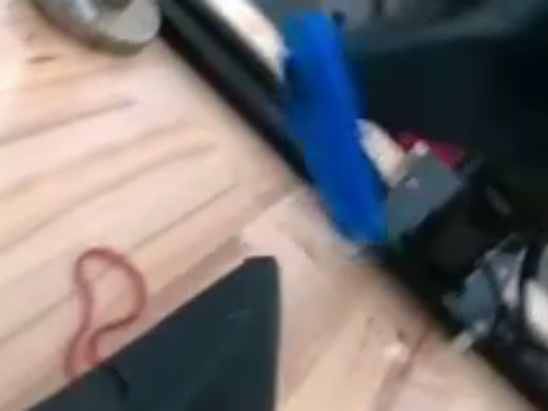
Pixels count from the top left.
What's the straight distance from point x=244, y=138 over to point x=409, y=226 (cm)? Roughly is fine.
14 cm.
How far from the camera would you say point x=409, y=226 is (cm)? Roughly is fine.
64 cm.
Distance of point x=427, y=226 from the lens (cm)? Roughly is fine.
63 cm.
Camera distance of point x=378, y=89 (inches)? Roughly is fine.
8 in.
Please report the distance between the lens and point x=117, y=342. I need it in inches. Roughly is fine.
17 in.
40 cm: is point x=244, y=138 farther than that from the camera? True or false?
True.
